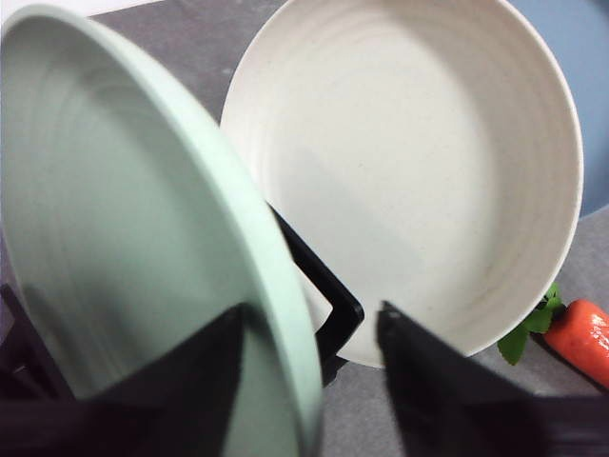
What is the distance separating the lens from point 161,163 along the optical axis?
0.484ft

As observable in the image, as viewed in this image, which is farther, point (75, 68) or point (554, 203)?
point (554, 203)

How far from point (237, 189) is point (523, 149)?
13.7 centimetres

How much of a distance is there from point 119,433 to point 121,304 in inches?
5.50

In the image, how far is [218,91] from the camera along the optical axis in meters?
0.409

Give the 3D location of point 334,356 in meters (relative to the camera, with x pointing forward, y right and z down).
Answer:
(0.243, 0.013, 0.071)

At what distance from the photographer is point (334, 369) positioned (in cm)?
25.9

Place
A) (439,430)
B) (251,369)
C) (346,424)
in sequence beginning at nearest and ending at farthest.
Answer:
(439,430), (251,369), (346,424)

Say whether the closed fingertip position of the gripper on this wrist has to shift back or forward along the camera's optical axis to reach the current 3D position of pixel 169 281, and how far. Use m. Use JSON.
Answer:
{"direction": "forward", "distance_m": 0.031}

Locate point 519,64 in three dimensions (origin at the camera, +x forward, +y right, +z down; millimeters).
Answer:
(173, 83, -66)

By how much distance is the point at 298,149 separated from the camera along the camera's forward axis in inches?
10.38

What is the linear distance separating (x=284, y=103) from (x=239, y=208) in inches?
6.91

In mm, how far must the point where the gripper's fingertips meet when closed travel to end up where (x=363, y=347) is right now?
117

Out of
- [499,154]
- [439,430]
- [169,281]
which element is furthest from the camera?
[499,154]

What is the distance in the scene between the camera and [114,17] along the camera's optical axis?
45.3cm

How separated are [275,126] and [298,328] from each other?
190mm

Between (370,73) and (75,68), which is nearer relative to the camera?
(75,68)

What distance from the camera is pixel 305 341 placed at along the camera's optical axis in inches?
3.86

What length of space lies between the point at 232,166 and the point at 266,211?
1.4 cm

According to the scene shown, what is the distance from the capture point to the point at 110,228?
18.3cm

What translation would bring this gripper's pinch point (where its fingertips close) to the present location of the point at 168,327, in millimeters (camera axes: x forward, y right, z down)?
(36, -56, 11)

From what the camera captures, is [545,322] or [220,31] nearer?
[545,322]

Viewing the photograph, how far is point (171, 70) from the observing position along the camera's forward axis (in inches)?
16.36

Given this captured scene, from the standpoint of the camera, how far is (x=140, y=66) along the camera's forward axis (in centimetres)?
10.2

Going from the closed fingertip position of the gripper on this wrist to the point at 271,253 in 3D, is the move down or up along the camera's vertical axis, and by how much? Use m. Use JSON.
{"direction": "up", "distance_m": 0.021}

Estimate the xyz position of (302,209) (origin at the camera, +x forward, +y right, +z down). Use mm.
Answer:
(267, -6, -12)

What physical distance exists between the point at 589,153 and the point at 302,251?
216 mm
